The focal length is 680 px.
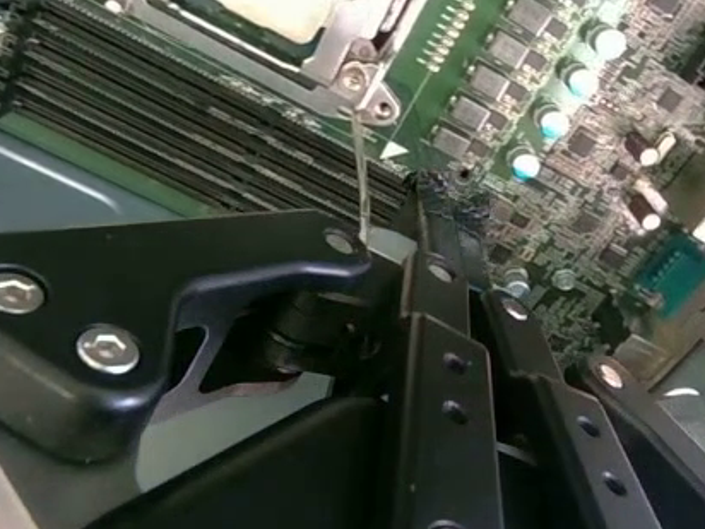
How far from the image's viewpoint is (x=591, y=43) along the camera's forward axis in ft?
0.610

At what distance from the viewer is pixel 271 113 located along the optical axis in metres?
0.205

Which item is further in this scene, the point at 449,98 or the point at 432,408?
the point at 449,98

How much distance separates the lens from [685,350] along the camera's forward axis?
0.205 m

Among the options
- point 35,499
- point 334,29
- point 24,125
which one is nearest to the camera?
point 35,499

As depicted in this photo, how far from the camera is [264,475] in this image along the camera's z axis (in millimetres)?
71

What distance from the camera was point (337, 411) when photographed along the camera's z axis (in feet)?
0.276

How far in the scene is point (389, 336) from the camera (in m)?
0.104

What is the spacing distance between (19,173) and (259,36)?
83 millimetres

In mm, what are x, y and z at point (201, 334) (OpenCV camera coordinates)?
(-21, 10, 96)

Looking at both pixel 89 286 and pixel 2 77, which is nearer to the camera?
pixel 89 286

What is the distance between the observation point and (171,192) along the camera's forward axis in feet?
0.719

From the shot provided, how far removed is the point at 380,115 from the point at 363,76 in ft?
0.047

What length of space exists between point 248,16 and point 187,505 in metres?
0.152

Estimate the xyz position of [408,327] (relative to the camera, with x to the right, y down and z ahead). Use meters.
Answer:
(0.008, 0.009, 0.097)

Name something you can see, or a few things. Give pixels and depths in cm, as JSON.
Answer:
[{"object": "cpu cover", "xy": [392, 0], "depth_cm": 18.4}, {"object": "thin locking lever", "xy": [363, 178], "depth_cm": 21.0}]

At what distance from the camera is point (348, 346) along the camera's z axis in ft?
0.369

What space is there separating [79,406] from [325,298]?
0.152 feet
